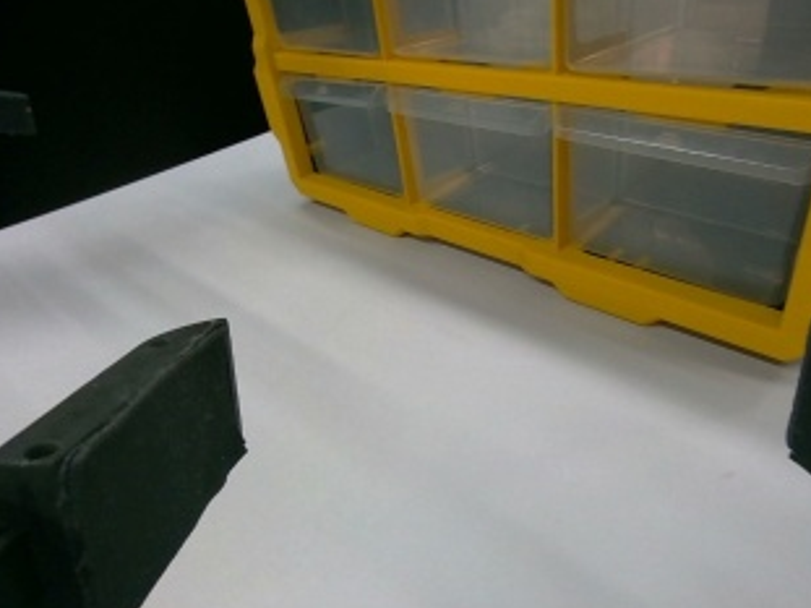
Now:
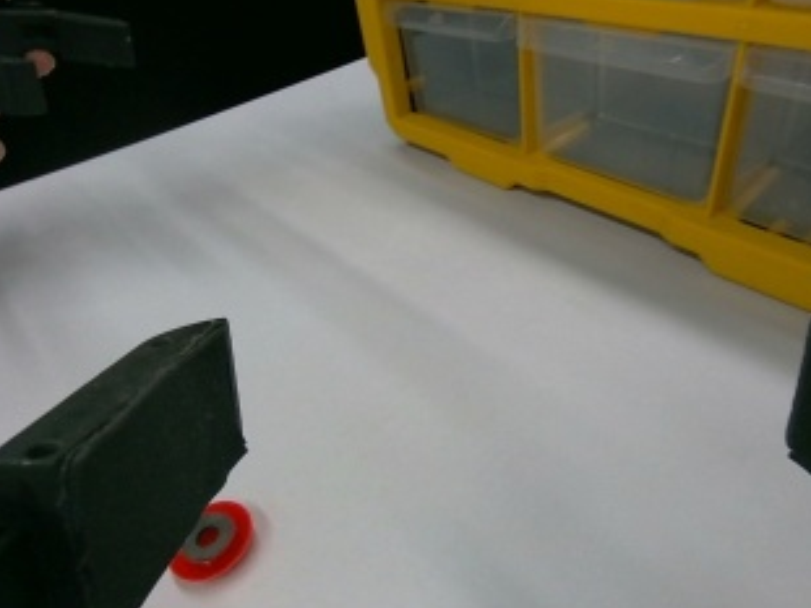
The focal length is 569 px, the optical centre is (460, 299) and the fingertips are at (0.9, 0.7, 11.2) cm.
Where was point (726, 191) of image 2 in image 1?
[567, 226]
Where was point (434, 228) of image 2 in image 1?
[327, 274]
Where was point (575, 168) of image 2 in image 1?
[450, 214]
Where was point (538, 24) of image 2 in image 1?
[404, 93]
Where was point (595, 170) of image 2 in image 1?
[467, 215]
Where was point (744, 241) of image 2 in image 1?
[586, 268]
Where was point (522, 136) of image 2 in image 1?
[404, 189]
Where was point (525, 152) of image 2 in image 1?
[409, 203]
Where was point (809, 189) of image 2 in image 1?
[646, 222]
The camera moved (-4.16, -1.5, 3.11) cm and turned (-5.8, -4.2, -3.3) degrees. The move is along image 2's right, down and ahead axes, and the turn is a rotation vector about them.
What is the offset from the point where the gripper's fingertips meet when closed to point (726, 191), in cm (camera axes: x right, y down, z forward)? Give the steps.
Match in image 1: (567, 226)
Lens distortion: small
With the camera's turn undone = (567, 226) rotated by (5.8, 4.2, 3.3) degrees = (619, 172)
Shift in x = 619 - 726 = -107 px
Pixels from centre = 619 - 460 = 159 px
Depth = (focal length × move right - pixels from centre × move ahead) / shift = (569 × (-4.16) - 159 × 3.11) / (-107) = (-2367.04 - 494.49) / (-107) = -2861.53 / (-107) = 26.7 cm
Right of the camera = (x - centre x) × depth / focal length = (726 - 460) × 26.7 / 569 = 12.5 cm
Down from the camera = (y - centre y) × depth / focal length = (191 - 299) × 26.7 / 569 = -5.1 cm
From the fingertips = (right, down, depth) - fingertips = (12.5, -5.1, 26.7) - (0.9, 0.7, 11.2) = (11.6, -5.8, 15.5) cm
Between the fingers? no
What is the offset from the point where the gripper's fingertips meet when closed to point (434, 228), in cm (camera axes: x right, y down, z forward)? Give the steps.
Match in image 1: (327, 274)
Lens distortion: small
With the camera's turn undone = (327, 274) rotated by (5.8, 4.2, 3.3) degrees = (373, 210)
Shift in x = 373 - 434 = -61 px
Pixels from centre = 373 - 460 = -87 px
Depth = (focal length × move right - pixels from centre × move ahead) / shift = (569 × (-4.16) - (-87) × 3.11) / (-61) = (-2367.04 - (-270.57)) / (-61) = -2096.47 / (-61) = 34.4 cm
Right of the camera = (x - centre x) × depth / focal length = (434 - 460) × 34.4 / 569 = -1.6 cm
Down from the camera = (y - centre y) × depth / focal length = (228 - 299) × 34.4 / 569 = -4.3 cm
From the fingertips = (right, down, depth) - fingertips = (-1.6, -4.3, 34.4) - (0.9, 0.7, 11.2) = (-2.5, -5.0, 23.2) cm
Between the fingers? no
